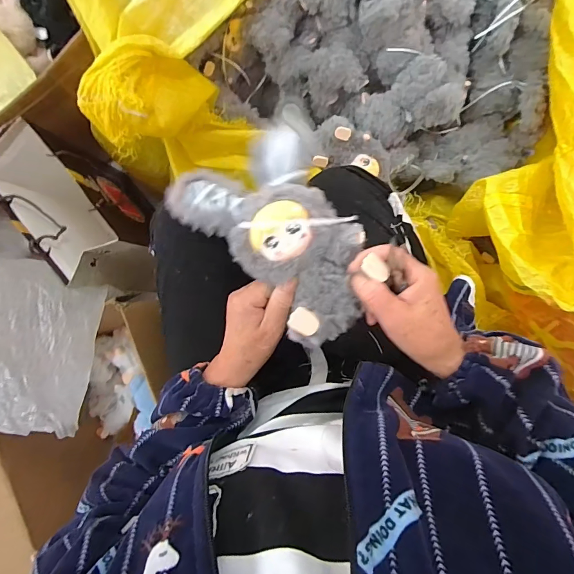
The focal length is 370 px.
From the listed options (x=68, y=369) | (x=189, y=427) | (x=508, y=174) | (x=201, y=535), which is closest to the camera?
(x=201, y=535)

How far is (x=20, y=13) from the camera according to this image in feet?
2.003

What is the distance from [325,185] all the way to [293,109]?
0.297 metres

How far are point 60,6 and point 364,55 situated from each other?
52.5cm

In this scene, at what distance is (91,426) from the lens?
0.793 metres

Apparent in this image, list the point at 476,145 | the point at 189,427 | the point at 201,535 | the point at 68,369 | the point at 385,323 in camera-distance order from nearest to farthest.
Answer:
the point at 201,535 → the point at 385,323 → the point at 189,427 → the point at 68,369 → the point at 476,145

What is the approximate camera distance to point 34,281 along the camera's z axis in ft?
1.727

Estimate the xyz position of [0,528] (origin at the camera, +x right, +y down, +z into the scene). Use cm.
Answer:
(-58.0, 48.9, 74.3)

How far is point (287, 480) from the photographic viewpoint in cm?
24.9

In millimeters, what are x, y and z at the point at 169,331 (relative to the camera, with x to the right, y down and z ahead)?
(-133, 50, 417)

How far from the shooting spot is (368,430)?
24.7cm

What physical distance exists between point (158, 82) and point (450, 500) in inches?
24.25

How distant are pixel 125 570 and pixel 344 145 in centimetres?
60.6

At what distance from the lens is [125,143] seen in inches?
20.06

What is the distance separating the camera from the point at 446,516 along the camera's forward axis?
21.1 cm

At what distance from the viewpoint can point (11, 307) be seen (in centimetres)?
45.9

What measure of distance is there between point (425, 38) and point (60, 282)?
2.315 ft

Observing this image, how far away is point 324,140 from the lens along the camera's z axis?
24.36 inches

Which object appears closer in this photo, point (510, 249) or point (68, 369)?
point (68, 369)

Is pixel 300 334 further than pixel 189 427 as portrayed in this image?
No

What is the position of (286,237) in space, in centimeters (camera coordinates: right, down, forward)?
(0.0, -4.5, 33.6)

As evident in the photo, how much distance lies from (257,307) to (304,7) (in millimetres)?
560

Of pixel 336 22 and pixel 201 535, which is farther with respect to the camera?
pixel 336 22
